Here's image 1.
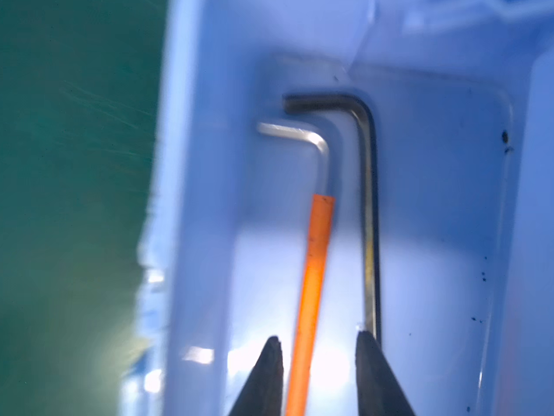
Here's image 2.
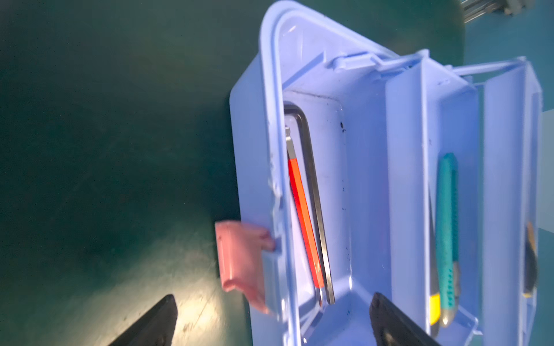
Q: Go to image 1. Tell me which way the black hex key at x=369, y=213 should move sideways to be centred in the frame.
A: left
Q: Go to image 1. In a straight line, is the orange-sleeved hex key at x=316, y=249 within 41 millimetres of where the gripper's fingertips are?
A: no
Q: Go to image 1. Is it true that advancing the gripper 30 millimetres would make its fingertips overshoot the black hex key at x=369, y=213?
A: no
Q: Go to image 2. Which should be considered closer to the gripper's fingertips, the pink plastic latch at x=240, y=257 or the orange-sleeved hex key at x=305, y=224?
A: the pink plastic latch
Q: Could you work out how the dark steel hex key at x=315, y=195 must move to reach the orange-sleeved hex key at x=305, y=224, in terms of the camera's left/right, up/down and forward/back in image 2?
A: 10 millimetres to the left, 26 millimetres down, 8 millimetres back
